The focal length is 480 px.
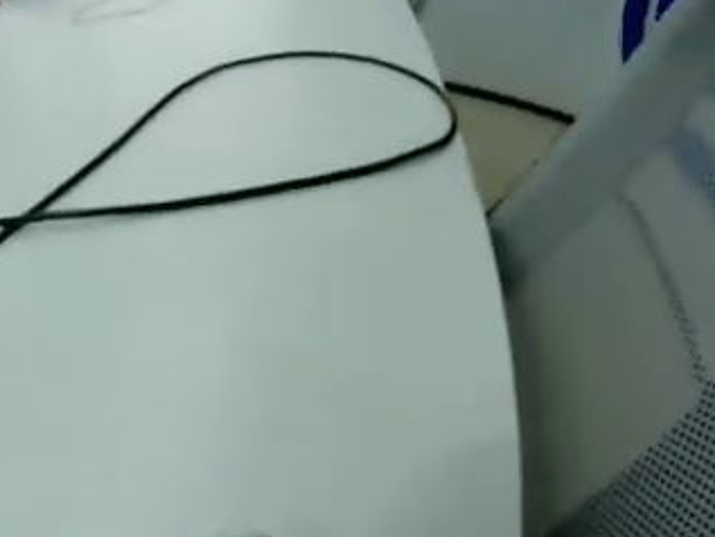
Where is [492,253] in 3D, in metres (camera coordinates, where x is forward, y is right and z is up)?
(0.286, 0.083, 0.012)

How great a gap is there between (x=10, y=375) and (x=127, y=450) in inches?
3.03

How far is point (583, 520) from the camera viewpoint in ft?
0.583

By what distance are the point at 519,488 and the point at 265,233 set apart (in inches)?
7.33

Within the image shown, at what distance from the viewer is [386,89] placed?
1.432 ft

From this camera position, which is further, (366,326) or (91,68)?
(91,68)

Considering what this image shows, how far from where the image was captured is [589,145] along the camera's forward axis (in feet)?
0.823

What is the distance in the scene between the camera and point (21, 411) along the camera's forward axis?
0.166 m

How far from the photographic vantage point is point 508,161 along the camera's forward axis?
1.903 m

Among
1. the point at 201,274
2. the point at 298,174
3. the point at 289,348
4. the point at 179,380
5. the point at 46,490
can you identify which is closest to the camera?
the point at 46,490

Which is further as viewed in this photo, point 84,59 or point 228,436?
point 84,59

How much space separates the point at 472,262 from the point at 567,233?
6.1cm

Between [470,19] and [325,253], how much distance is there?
7.243 ft

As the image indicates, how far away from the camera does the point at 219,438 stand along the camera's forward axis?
0.581 feet

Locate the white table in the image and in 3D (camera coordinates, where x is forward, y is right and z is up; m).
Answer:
(179, 418), at (0.180, -0.073, -0.061)

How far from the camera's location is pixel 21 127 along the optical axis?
348 millimetres

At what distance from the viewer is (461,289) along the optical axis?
10.21 inches

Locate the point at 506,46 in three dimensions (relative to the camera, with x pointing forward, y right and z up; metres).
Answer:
(2.094, 0.774, 1.096)

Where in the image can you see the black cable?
(179,192)
